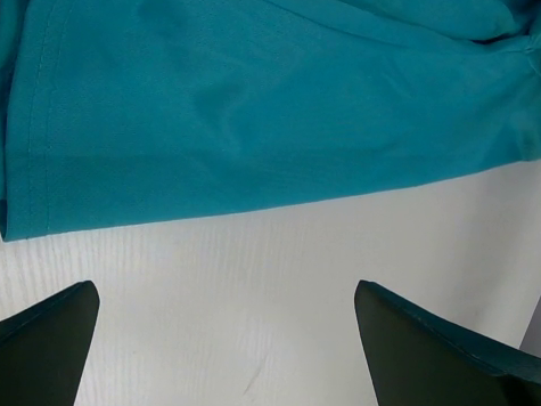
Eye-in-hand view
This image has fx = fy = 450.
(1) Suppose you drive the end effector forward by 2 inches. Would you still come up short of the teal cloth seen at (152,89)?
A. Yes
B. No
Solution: A. Yes
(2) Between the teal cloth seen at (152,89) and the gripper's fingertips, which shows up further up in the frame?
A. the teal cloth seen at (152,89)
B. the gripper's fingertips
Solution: A. the teal cloth seen at (152,89)
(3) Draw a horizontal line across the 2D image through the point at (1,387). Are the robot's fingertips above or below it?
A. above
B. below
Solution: A. above
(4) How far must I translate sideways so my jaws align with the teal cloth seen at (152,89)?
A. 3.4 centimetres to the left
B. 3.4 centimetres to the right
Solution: A. 3.4 centimetres to the left
